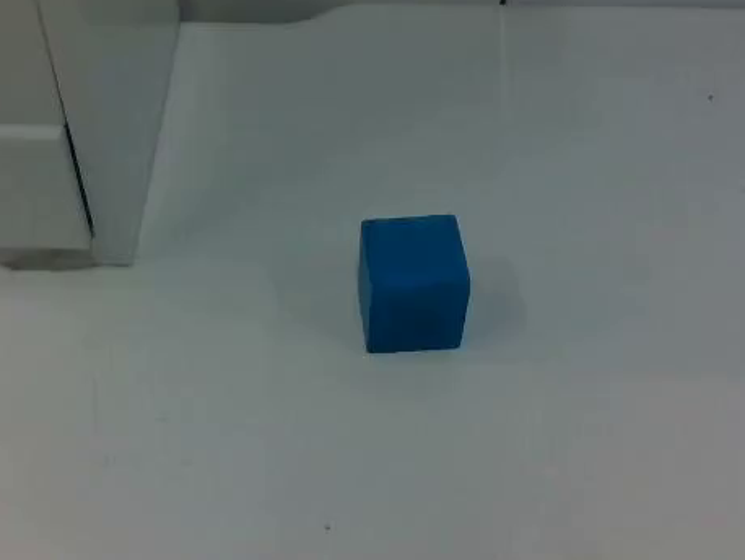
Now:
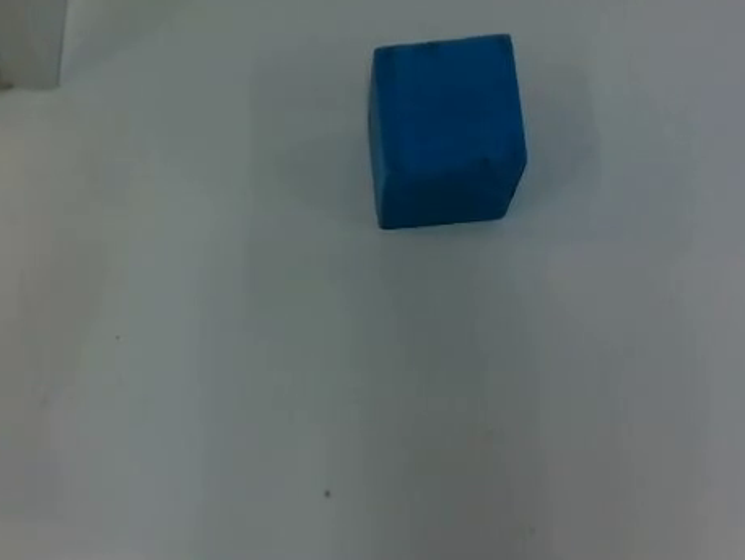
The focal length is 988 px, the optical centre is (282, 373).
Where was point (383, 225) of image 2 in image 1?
[369, 349]
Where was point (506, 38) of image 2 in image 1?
[453, 217]
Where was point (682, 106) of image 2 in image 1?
[585, 283]
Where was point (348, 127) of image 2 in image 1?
[344, 291]
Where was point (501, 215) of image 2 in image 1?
[457, 344]
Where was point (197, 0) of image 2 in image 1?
[237, 218]
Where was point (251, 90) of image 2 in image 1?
[274, 269]
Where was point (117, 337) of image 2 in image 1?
[167, 419]
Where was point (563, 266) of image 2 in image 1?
[505, 377]
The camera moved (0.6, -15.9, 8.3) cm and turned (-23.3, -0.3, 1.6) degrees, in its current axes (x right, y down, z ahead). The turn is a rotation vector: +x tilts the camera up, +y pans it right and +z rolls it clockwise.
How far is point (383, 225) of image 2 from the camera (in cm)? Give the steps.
Same point in image 1: (369, 349)
Lens distortion: small
With the camera's turn undone = (369, 349) rotated by (23.3, 0.3, -1.6) degrees = (376, -84)
Parallax in y = -84 - 225 = -309 px
Pixels from centre = -84 - 373 = -457 px
Depth = (focal length * move down - pixels from centre * move ahead) / parallax = (988 * (-15.9) - (-457) * 8.3) / (-309) = (-15709.2 - (-3793.1)) / (-309) = -11916.1 / (-309) = 38.6 cm
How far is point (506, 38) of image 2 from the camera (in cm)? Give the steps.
Same point in image 1: (453, 217)
Lens distortion: small
With the camera's turn undone = (453, 217) rotated by (23.3, 0.3, -1.6) degrees = (476, -257)
Parallax in y = -257 - 38 = -295 px
Pixels from centre = -257 - 373 = -630 px
Depth = (focal length * move down - pixels from centre * move ahead) / parallax = (988 * (-15.9) - (-630) * 8.3) / (-295) = (-15709.2 - (-5229)) / (-295) = -10480.2 / (-295) = 35.5 cm
